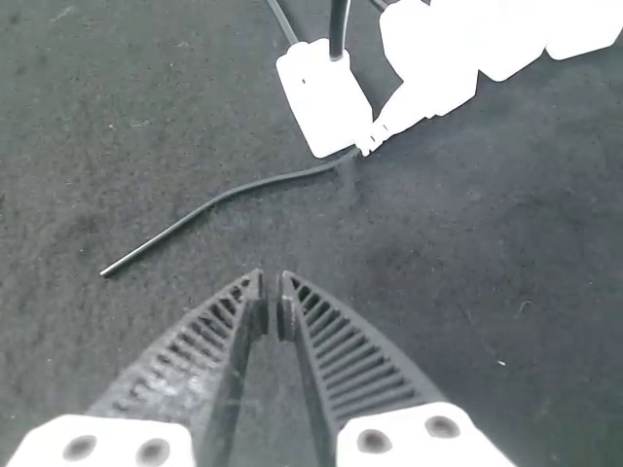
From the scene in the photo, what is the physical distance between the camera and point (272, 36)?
9.24 inches

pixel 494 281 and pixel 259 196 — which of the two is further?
pixel 259 196

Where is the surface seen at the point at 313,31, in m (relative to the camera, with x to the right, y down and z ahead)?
(0.004, -0.102, 0.232)

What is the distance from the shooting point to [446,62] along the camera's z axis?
18.9 cm

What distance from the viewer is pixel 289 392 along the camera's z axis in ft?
0.54

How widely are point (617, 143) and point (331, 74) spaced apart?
121 millimetres

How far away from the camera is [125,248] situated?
0.20 m

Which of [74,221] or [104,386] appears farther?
[74,221]

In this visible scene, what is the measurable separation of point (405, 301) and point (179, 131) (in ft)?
0.45

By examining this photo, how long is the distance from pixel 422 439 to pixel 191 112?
19.3 cm

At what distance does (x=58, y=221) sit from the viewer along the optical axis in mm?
211

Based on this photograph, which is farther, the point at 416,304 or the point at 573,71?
the point at 573,71

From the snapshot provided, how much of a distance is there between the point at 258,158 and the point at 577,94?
0.471 ft

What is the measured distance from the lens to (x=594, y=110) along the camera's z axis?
18.9 cm

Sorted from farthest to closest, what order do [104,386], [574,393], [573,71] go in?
[573,71] → [104,386] → [574,393]

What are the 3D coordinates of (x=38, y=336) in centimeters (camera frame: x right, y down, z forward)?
(-11.5, 4.7, 19.0)

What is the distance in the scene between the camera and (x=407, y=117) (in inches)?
7.65

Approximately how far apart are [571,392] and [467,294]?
0.05 m

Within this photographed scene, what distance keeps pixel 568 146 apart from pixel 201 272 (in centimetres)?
16.3

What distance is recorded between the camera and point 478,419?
15.3 cm

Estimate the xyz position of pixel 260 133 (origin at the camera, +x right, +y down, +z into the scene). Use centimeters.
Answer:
(-2.2, -4.5, 21.2)

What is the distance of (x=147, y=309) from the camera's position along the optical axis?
18.6cm

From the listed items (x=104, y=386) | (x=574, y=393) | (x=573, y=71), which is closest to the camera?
(x=574, y=393)
